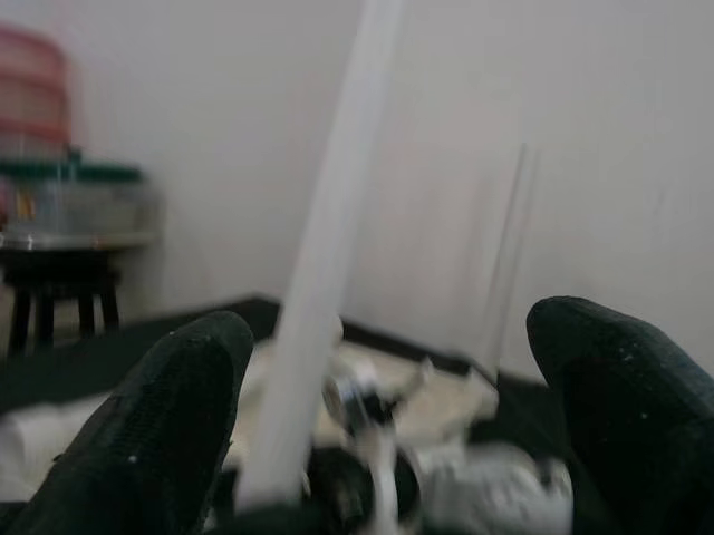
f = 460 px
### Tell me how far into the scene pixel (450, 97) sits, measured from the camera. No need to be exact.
About 840 mm

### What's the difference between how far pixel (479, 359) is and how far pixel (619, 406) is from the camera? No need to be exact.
About 749 mm

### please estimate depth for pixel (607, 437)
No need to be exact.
About 72 mm

